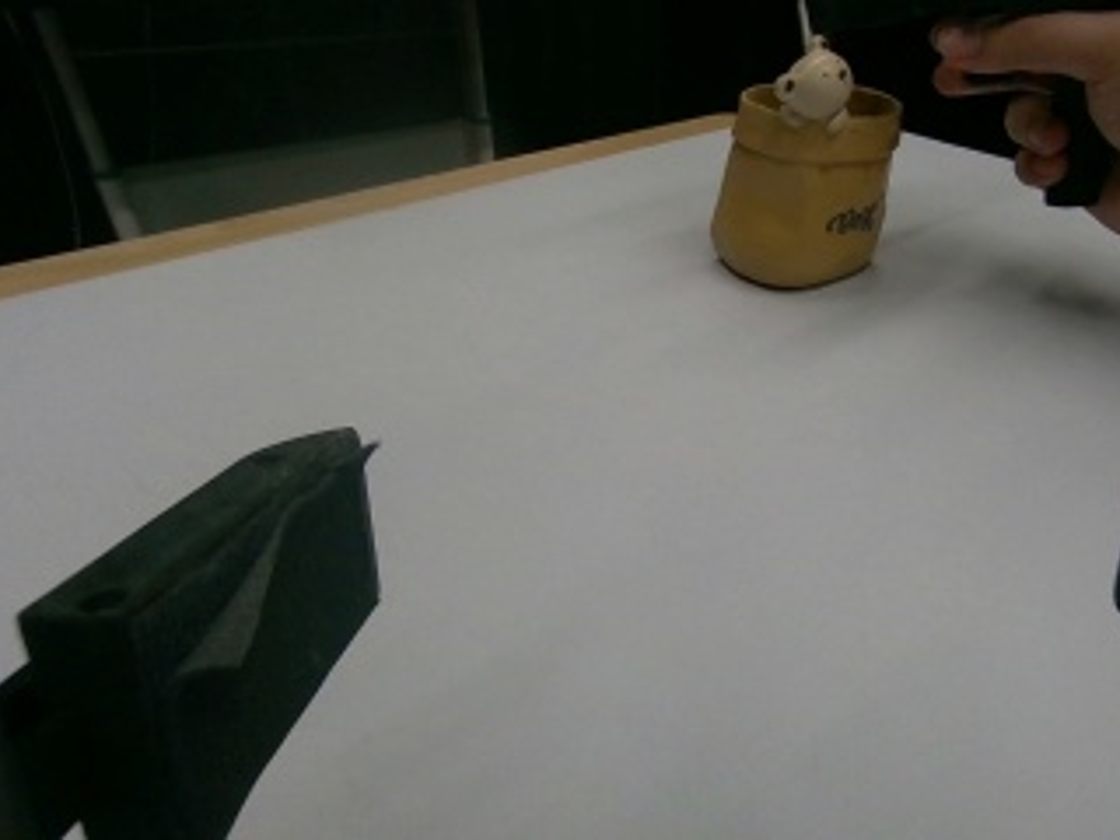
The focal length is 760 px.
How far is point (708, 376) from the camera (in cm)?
29.8
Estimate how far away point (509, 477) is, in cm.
24.4
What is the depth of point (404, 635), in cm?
19.3
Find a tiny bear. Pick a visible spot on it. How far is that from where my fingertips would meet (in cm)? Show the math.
Where the fingertips would meet: pixel (734, 471), depth ≈ 11.4 cm
Tiny bear: pixel (813, 82), depth ≈ 30.1 cm
Forward = object depth − fingertip depth = 30.1 − 11.4 = 18.7 cm
Right of the fingertips ≈ 4.8 cm
Down from the fingertips ≈ -14.2 cm
Straight-line distance = √(forward² + right² + down²) = √(18.7² + 4.8² + (-14.2)²) = 24.0 cm
